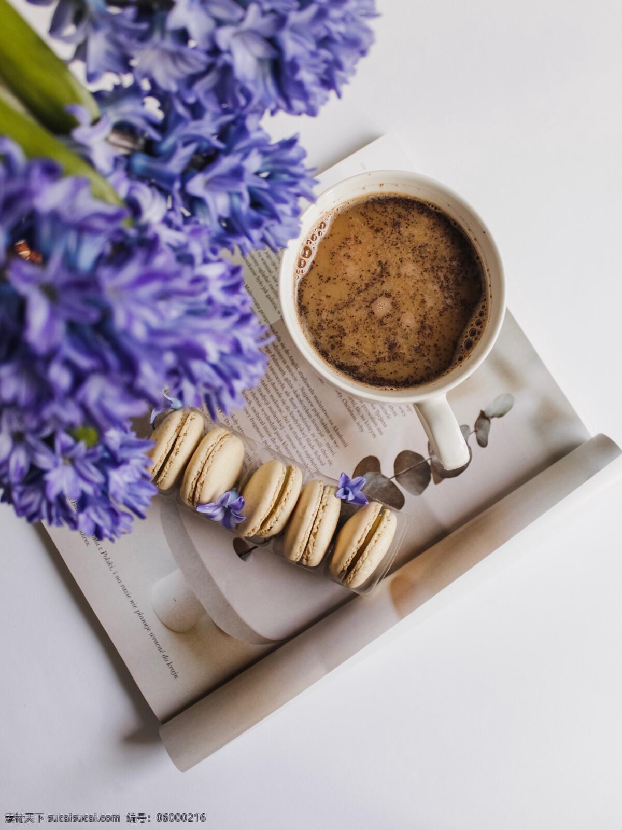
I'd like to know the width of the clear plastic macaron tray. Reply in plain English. Something like 1.8 inches.
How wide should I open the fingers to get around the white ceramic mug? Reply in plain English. 3.5 inches or so.
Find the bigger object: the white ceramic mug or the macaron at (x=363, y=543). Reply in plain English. Probably the white ceramic mug.
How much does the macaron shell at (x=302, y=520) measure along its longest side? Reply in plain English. Somewhere around 1.4 inches.
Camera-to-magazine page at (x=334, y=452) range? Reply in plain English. 16.6 inches from the camera.
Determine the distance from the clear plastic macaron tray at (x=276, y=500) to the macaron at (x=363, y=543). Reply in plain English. Just about 1.6 inches.
